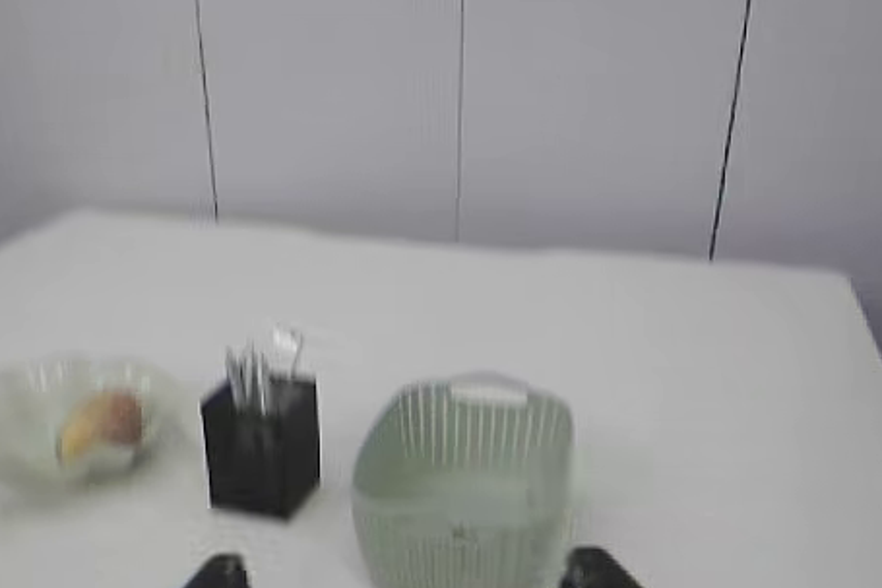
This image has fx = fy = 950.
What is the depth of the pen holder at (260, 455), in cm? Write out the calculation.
Physical size ≈ 9.5 cm
Opposite edges: (206, 452), (318, 446)
Size in pixels = √((318 - 206)² + (452 - 446)²) = 112 px
Depth = focal length × physical size / size in pixels = 950 × 9.5 / 112 = 80.6 cm
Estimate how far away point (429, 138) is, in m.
1.43
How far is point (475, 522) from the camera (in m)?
0.65
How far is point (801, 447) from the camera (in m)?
0.90
